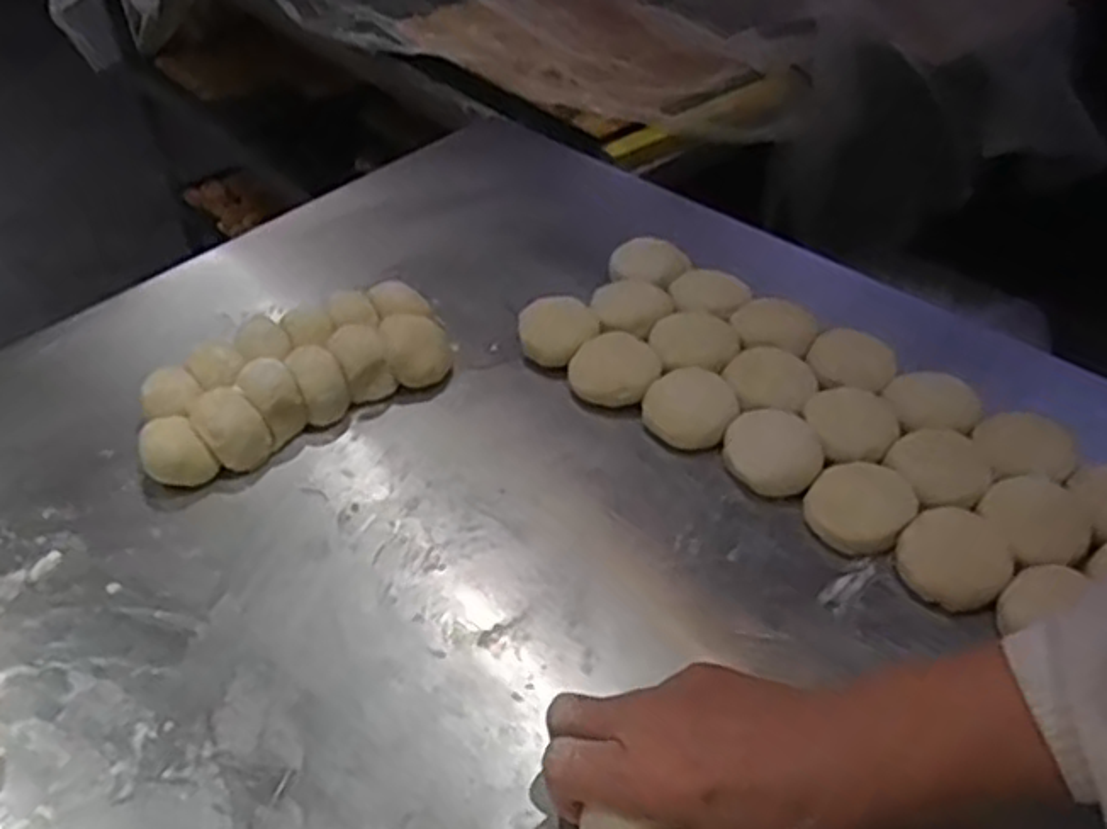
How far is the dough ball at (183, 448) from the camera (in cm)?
58.6
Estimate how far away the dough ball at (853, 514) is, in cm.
55.1
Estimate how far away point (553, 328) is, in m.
0.653
